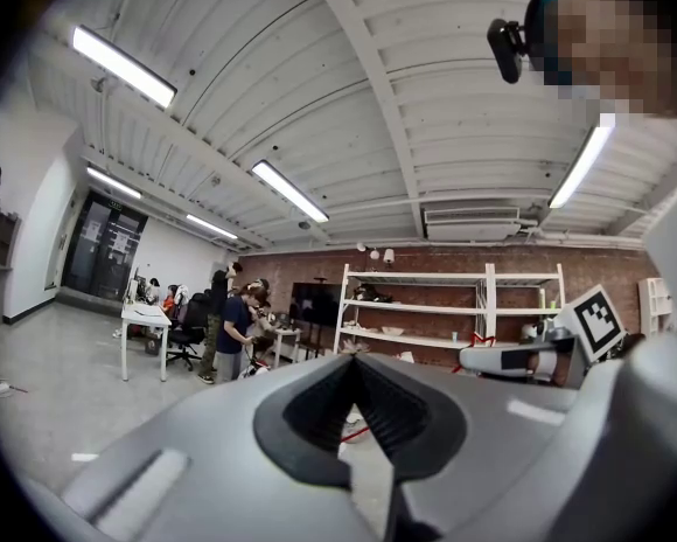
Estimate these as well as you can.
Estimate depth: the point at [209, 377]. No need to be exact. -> ~76 inches
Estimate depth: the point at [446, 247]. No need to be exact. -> ~103 inches
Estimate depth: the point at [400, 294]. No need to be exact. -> ~110 inches
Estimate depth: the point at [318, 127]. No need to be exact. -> ~56 inches
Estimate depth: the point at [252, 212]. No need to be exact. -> ~130 inches
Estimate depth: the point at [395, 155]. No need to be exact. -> ~63 inches
